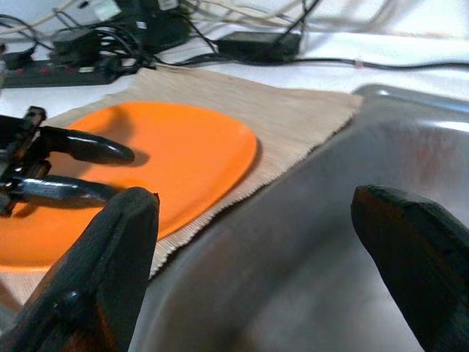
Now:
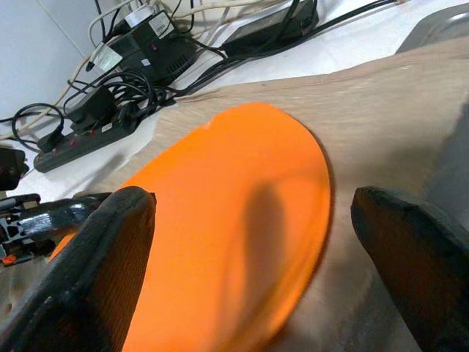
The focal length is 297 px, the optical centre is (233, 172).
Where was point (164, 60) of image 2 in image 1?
[159, 30]
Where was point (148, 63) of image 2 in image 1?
[144, 27]
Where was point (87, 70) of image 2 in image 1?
[78, 7]
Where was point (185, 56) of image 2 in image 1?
[179, 35]
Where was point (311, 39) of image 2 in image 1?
[288, 66]
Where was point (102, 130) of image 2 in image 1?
[80, 71]
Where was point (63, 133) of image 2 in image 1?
[34, 57]
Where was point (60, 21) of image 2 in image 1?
out of view
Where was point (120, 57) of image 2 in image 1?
[118, 10]
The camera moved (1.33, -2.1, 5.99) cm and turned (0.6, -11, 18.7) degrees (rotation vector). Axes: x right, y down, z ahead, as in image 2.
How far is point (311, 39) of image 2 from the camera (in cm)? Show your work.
Match in image 1: (288, 66)
Lens distortion: small
With the camera's turn undone = (288, 66) rotated by (-0.6, 11, -18.7) degrees = (310, 43)
Disparity in y = 43 - 39 = 4 px, too small to triangulate
Estimated depth ≈ 34.7 cm
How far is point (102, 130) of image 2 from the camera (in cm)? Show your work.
Match in image 1: (80, 71)
Lens distortion: small
With the camera's turn undone = (80, 71) rotated by (-0.6, 11, -18.7) degrees = (125, 123)
Disparity in x = 125 - 102 = 23 px
Pixels from centre = 125 - 233 = -108 px
Depth = (focal length · move right - pixels from centre · move ahead) / disparity = (297 · 1.33 - (-108) · 5.99) / 23 = (395.01 - (-646.92)) / 23 = 1041.93 / 23 = 45.3 cm
